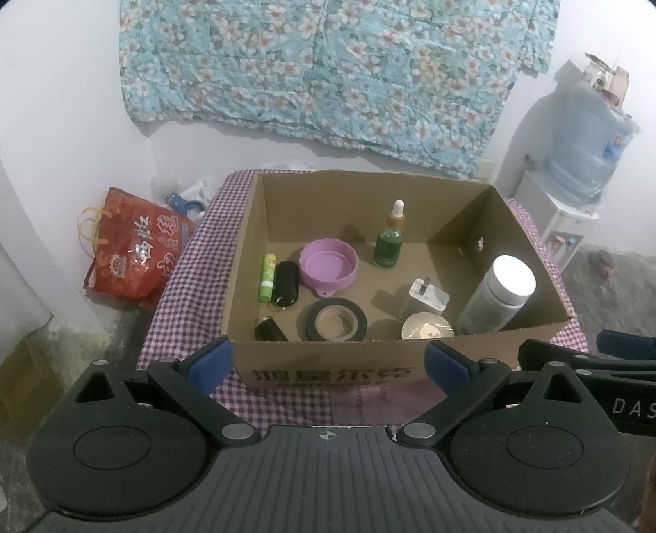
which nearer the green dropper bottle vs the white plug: The white plug.
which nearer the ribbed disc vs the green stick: The ribbed disc.
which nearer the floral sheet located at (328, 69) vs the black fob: The black fob.
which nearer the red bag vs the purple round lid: The purple round lid.
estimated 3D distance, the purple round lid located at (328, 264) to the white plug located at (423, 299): 5 inches.
